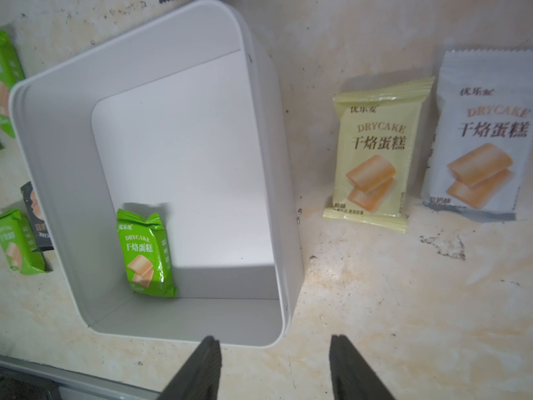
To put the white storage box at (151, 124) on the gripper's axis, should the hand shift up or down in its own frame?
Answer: up
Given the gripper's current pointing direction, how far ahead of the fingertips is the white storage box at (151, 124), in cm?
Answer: about 13.6cm
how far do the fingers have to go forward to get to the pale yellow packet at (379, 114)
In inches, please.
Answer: about 3.2in
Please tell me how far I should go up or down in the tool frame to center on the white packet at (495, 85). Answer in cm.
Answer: up: 8.9cm
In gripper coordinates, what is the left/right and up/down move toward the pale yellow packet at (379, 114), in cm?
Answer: right: 6.1cm, up: 7.5cm
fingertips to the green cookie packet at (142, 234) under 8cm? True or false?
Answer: false
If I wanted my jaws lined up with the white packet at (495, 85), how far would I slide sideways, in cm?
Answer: right: 11.5cm
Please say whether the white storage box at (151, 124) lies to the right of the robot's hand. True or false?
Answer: false
